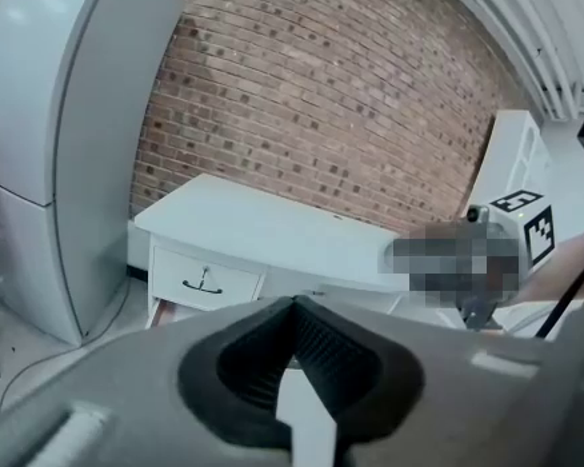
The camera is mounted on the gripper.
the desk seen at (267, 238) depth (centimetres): 62
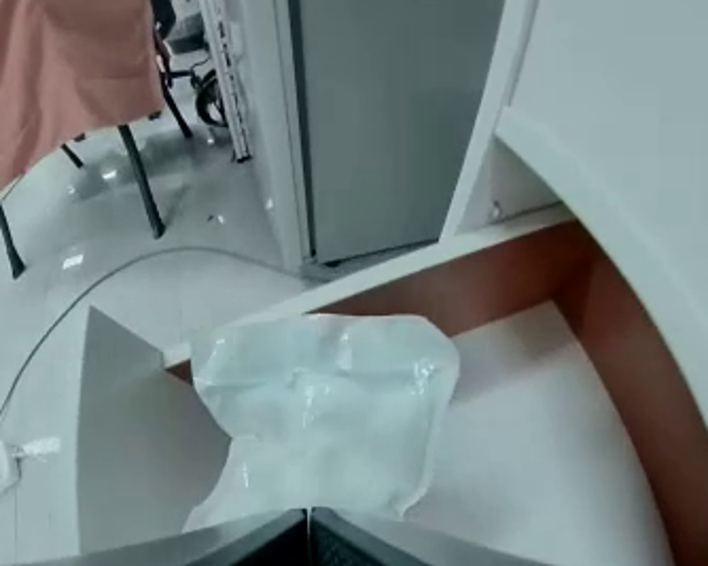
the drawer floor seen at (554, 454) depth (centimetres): 19
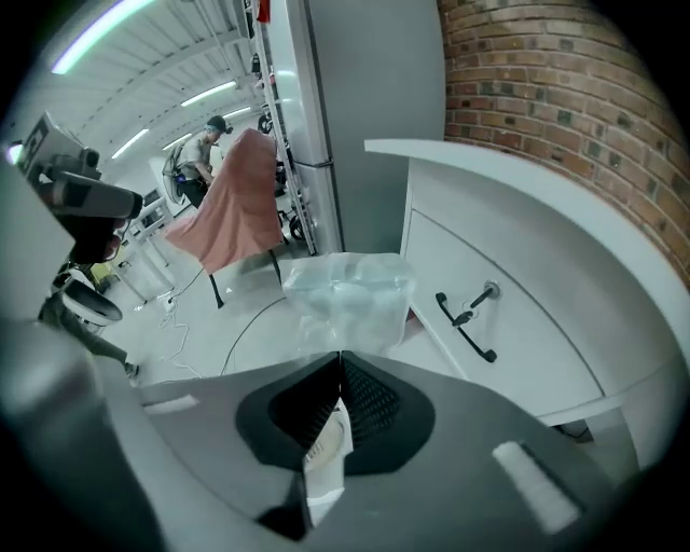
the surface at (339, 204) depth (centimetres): 55
